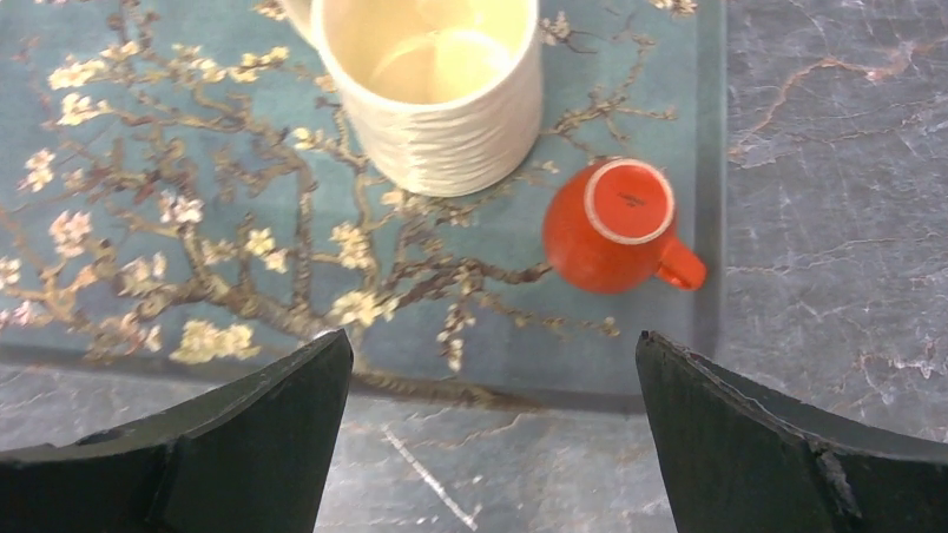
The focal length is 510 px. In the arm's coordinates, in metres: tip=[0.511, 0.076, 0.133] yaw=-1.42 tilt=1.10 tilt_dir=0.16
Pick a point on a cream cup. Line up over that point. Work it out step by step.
Cream cup: pixel (432, 60)
Spot straight below the gripper: (499, 362)
Offset right in the image: about -0.037 m
Offset up in the image: about 0.164 m
Image right, in the arm's axes = (cos(yaw), sin(yaw)) = (cos(-1.42), sin(-1.42)) = (0.150, -0.989)
Image up, in the arm's axes = (-sin(yaw), cos(yaw)) = (0.989, 0.150)
Move = offset right * image right + offset up * image up = -0.037 * (0.150, -0.989) + 0.164 * (0.989, 0.150) = (0.157, 0.061) m
Goal = tip + move = (0.511, 0.076) + (0.157, 0.061) = (0.668, 0.137) m
Length of the move = sqrt(0.157^2 + 0.061^2) = 0.168 m
Already lined up (within 0.02 m)? 0.168 >= 0.02, so no
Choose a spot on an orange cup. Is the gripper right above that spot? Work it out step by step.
Orange cup: pixel (609, 229)
Spot straight below the gripper: (499, 362)
Offset right in the image: about 0.047 m
Offset up in the image: about 0.052 m
Image right, in the arm's axes = (cos(yaw), sin(yaw)) = (cos(-1.42), sin(-1.42)) = (0.150, -0.989)
Image up, in the arm's axes = (-sin(yaw), cos(yaw)) = (0.989, 0.150)
Move = offset right * image right + offset up * image up = 0.047 * (0.150, -0.989) + 0.052 * (0.989, 0.150) = (0.058, -0.039) m
Goal = tip + move = (0.511, 0.076) + (0.058, -0.039) = (0.569, 0.037) m
Length of the move = sqrt(0.058^2 + (-0.039)^2) = 0.070 m
Lined up (within 0.02 m)? 0.070 >= 0.02, so no
